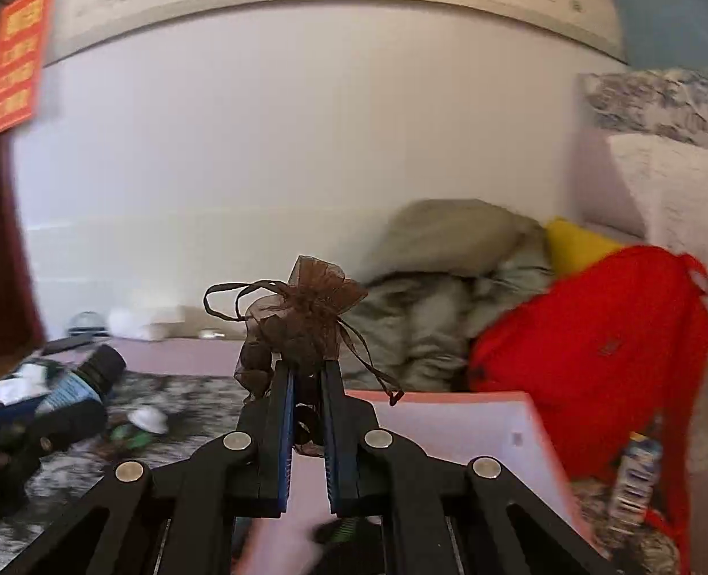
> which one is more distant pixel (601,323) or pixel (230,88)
Pixel (230,88).
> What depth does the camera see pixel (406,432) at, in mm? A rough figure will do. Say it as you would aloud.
Four hundred eighty-three millimetres.
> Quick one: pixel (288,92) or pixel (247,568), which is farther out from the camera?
Pixel (288,92).
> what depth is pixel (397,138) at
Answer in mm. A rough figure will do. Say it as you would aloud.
Seven hundred sixty millimetres.
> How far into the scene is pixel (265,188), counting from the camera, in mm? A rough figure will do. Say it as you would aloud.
Seven hundred eighty-two millimetres.
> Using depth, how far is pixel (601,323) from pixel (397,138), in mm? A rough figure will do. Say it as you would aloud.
Five hundred eighty millimetres.
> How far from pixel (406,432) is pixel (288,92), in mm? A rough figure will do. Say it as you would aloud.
Seven hundred thirty-one millimetres.
